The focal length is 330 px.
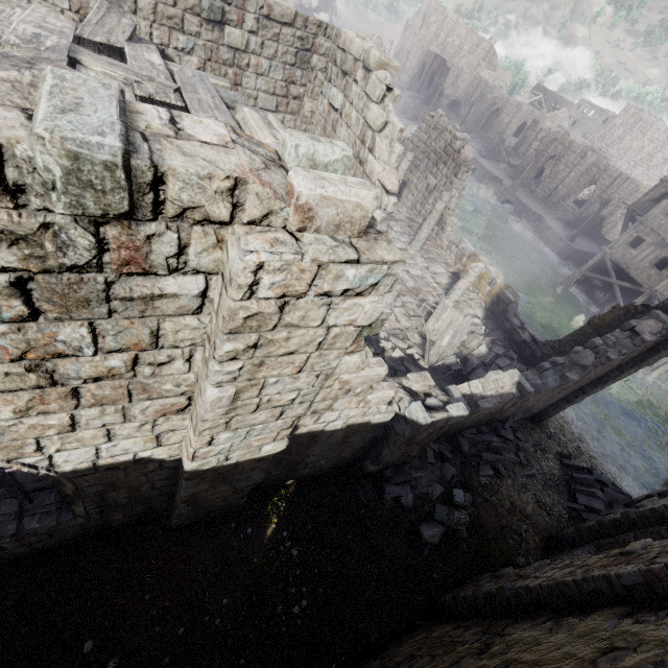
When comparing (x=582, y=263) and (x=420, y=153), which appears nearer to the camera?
(x=420, y=153)

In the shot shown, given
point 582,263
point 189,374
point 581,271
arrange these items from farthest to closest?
point 582,263, point 581,271, point 189,374

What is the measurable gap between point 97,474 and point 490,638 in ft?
20.2

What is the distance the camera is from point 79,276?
6.59 ft

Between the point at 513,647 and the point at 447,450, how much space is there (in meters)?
5.86

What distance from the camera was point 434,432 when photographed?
25.4 ft

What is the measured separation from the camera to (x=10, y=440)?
120 inches

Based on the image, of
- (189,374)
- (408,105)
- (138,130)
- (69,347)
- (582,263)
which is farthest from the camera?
(408,105)

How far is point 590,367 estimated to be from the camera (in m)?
10.5

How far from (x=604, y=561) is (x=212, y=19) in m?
13.8

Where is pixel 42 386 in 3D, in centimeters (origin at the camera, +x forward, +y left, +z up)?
(265, 232, -42)

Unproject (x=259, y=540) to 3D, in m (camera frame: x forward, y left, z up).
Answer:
(7.32, 1.64, -4.52)

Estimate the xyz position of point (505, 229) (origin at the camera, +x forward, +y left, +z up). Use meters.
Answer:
(36.31, -18.67, 11.40)

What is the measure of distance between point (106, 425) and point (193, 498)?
8.76ft

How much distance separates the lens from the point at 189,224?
1995 mm

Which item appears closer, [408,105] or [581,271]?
[581,271]

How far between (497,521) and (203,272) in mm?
11029

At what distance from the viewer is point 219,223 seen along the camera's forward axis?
6.75 feet

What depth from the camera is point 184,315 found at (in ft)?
8.42

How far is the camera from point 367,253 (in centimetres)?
243

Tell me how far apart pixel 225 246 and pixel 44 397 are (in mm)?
2103

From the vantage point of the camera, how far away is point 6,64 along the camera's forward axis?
3.26m
